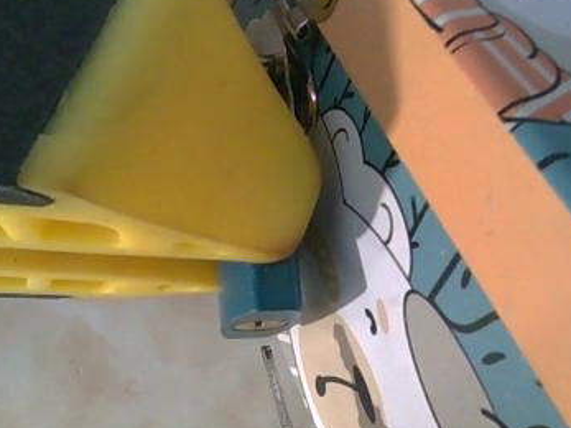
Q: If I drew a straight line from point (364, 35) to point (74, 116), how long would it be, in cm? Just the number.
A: 3.5
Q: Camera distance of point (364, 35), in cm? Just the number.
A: 7.8
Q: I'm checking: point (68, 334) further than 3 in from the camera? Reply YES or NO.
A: YES.
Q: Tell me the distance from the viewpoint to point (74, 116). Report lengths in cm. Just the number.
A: 6.4
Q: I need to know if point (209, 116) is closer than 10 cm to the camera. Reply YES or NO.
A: YES.
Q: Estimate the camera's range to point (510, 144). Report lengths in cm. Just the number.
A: 6.1
